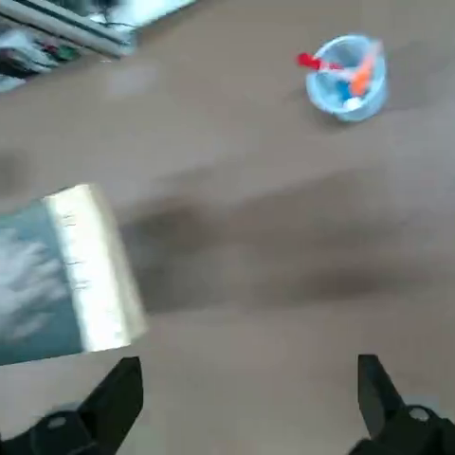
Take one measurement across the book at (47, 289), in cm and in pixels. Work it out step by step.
Physical size ≈ 17.2 cm
Edge pixels: (22, 208), (68, 354)
Apparent size = √((68 - 22)² + (354 - 208)²) = 153 px
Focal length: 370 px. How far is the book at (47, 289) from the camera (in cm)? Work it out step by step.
Depth = focal length · physical size / apparent size = 370 · 17.2 / 153 = 41.6 cm
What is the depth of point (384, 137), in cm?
53.0
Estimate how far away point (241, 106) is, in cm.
61.2
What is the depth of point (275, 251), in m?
0.623
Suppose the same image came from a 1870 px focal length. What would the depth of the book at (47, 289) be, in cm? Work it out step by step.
Depth = focal length · physical size / apparent size = 1870 · 17.2 / 153 = 210.2 cm
